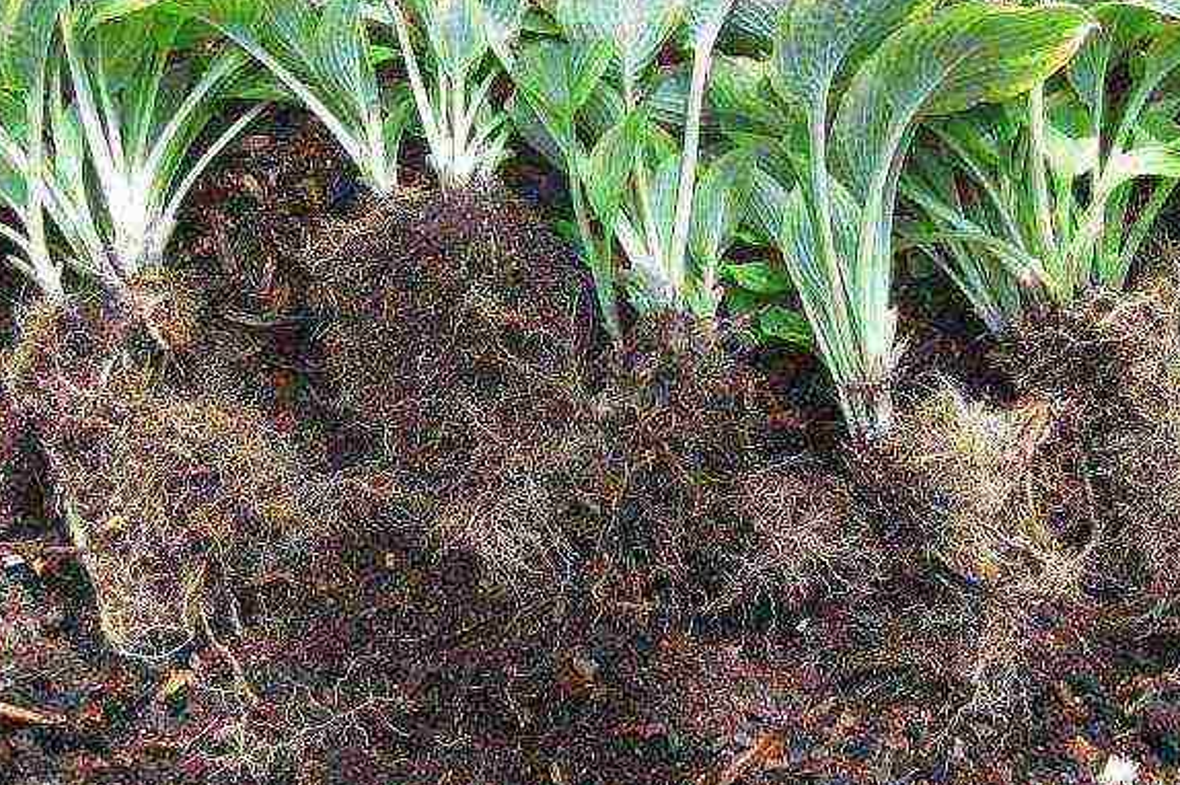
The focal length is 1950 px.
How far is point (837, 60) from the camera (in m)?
1.32
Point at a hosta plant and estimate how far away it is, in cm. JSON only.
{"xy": [868, 132], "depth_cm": 132.7}
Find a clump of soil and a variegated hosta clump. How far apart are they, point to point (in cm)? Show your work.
Clump of soil: pixel (457, 372), depth ≈ 131.1 cm
Variegated hosta clump: pixel (449, 239), depth ≈ 133.2 cm
Gap across the image ≈ 9.0 cm
Depth gap = 133.2 - 131.1 = 2.1 cm
Straight-line distance = √(gap across the image² + depth gap²) = √(9.0² + 2.1²) = 9.2 cm
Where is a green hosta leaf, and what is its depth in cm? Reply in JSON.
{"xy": [946, 79], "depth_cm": 129.8}
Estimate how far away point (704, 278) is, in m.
1.33
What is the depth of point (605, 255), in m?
1.35
